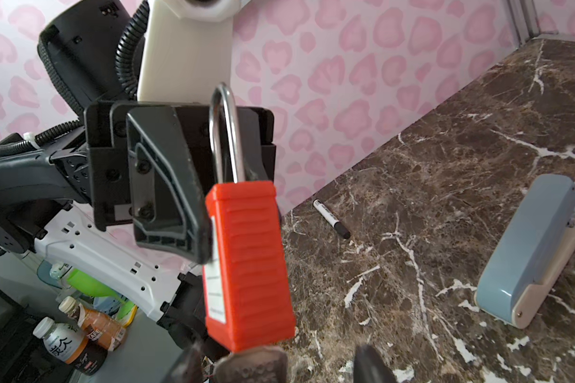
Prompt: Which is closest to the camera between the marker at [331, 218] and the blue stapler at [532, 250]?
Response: The blue stapler

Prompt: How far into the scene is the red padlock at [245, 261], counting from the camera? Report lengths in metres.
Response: About 0.094 metres

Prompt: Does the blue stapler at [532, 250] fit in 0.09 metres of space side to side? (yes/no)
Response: Yes

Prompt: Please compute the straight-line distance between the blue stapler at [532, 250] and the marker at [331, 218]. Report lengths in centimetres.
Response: About 32.9 centimetres

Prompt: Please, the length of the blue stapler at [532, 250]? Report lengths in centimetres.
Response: About 14.7 centimetres

